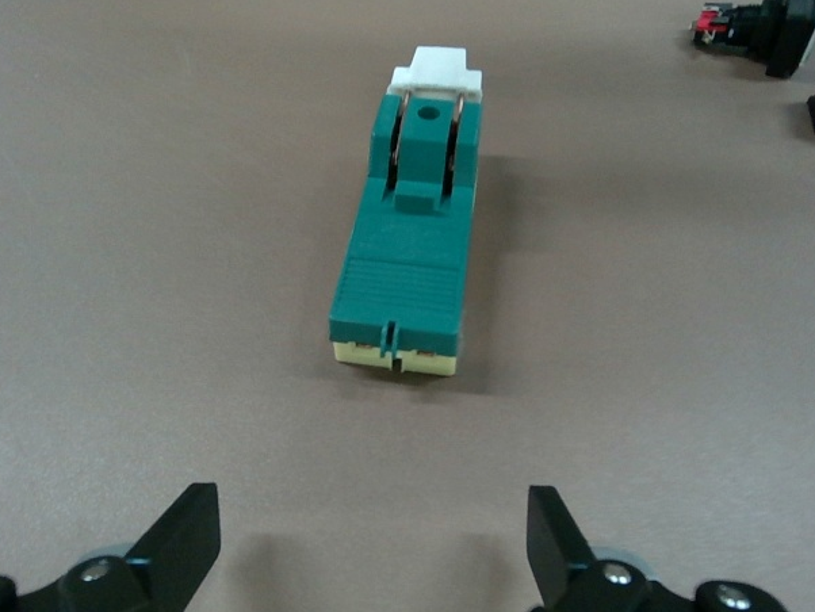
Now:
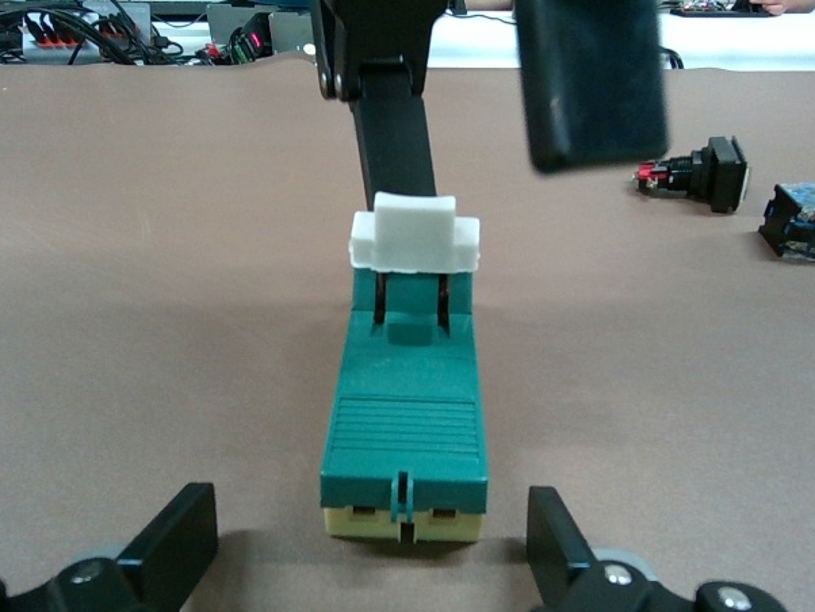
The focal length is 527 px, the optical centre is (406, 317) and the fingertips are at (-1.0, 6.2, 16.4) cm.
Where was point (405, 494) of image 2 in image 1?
[391, 338]
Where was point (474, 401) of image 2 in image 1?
[459, 267]
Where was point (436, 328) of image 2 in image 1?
[439, 198]
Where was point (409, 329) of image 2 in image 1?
[415, 199]
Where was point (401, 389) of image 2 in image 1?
[400, 253]
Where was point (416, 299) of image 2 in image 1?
[424, 170]
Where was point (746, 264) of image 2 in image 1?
[777, 142]
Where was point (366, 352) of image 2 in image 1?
[375, 218]
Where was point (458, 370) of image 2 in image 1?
[451, 239]
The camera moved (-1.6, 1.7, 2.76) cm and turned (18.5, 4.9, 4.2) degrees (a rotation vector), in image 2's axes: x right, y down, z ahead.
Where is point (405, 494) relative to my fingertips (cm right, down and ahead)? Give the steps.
In image 1: (391, 338)
Lens distortion: small
Without the rotation = (391, 338) rotated by (-18.5, -4.9, -4.2) degrees = (351, 521)
Shift in x = 351 - 405 = -54 px
Pixels from centre = 351 - 406 = -55 px
Depth = (focal length × move right - pixels from centre × move ahead) / shift = (527 × (-1.6) - (-55) × 2.76) / (-54) = (-843.2 - (-151.8)) / (-54) = -691.4 / (-54) = 12.8 cm
Right of the camera = (x - centre x) × depth / focal length = (405 - 406) × 12.8 / 527 = 0.0 cm
Down from the camera = (y - centre y) × depth / focal length = (494 - 317) × 12.8 / 527 = 4.3 cm
From the fingertips = (right, down, depth) - fingertips = (0.0, 4.3, 12.8) - (-1.0, 6.2, 16.4) = (1.0, -1.9, -3.6) cm
Would the fingertips close on that exact spot? no
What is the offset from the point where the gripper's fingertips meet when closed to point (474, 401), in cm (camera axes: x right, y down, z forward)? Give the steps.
In image 1: (459, 267)
Lens distortion: small
Without the rotation = (459, 267) rotated by (-18.5, -4.9, -4.2) degrees = (417, 437)
Shift in x = 417 - 474 = -57 px
Pixels from centre = 417 - 406 = 11 px
Depth = (focal length × move right - pixels from centre × move ahead) / shift = (527 × (-1.6) - 11 × 2.76) / (-57) = (-843.2 - 30.36) / (-57) = -873.56 / (-57) = 15.3 cm
Right of the camera = (x - centre x) × depth / focal length = (474 - 406) × 15.3 / 527 = 2.0 cm
Down from the camera = (y - centre y) × depth / focal length = (401 - 317) × 15.3 / 527 = 2.4 cm
From the fingertips = (right, down, depth) - fingertips = (2.0, 2.4, 15.3) - (-1.0, 6.2, 16.4) = (3.0, -3.8, -1.1) cm
Would the fingertips close on that exact spot? no
